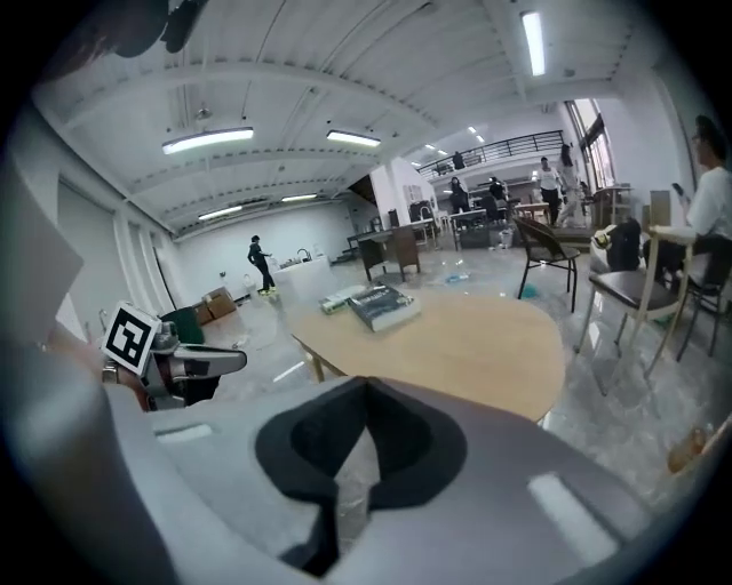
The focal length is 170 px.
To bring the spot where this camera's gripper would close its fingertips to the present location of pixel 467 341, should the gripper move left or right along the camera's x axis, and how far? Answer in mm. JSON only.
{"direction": "right", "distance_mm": 255}

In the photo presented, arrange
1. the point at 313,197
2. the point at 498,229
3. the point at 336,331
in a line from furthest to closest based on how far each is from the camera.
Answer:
the point at 313,197 > the point at 498,229 > the point at 336,331

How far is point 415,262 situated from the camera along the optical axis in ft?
8.352

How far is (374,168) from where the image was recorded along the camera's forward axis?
4425mm

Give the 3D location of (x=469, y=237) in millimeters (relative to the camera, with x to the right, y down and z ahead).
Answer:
(2249, -1215, 3394)

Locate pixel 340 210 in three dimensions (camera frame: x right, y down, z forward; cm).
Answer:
(-88.2, -265.6, 529.5)

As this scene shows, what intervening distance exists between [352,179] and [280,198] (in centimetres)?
228.8

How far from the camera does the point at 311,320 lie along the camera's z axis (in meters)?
0.775

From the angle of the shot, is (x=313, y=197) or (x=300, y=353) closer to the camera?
(x=300, y=353)

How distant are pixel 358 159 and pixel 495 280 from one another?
4312mm

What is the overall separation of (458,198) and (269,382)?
5146 millimetres

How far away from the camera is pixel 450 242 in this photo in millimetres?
4253

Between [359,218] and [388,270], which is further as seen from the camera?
[359,218]

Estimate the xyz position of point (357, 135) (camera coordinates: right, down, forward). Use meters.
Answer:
(-0.179, -2.837, 2.487)

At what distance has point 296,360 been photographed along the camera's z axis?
50.57 inches

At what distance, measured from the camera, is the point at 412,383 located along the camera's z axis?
325mm

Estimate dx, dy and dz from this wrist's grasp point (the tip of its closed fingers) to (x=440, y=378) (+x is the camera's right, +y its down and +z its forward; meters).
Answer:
(0.156, 0.123, 0.208)

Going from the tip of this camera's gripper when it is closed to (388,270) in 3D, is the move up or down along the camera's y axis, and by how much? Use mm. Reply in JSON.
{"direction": "up", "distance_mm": 489}

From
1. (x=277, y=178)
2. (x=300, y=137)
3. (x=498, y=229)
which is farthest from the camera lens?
(x=277, y=178)

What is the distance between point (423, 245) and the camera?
4343mm

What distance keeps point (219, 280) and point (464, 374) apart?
19.565 ft

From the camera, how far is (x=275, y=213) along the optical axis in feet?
15.409

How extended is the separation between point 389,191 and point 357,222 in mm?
1442

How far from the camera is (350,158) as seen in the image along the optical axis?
369.4cm

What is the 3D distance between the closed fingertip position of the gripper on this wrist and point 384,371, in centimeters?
30.2

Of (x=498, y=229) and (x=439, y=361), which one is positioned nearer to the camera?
(x=439, y=361)

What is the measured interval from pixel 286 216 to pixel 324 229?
1.268 metres
